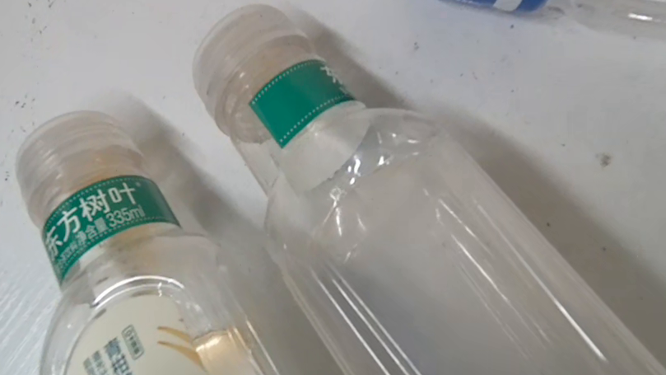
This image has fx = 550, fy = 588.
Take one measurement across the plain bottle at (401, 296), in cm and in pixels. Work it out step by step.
True span ≈ 5.6 cm
Opposite edges: (335, 357), (508, 199)
Span in pixels = √((508 - 335)² + (357 - 199)²) = 234 px
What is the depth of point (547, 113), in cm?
18.6
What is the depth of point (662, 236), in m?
0.173
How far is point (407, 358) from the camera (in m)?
0.126
